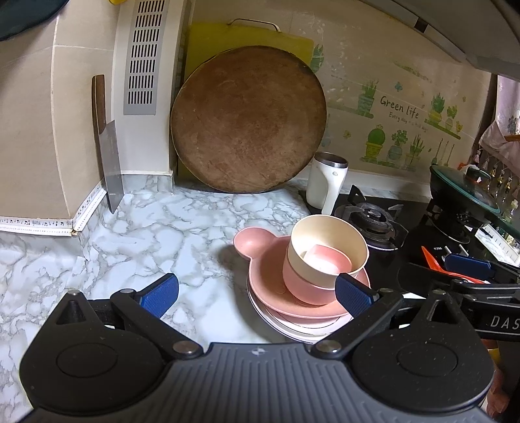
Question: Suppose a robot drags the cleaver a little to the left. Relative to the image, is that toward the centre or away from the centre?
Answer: away from the centre

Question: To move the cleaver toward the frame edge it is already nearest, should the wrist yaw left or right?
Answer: right

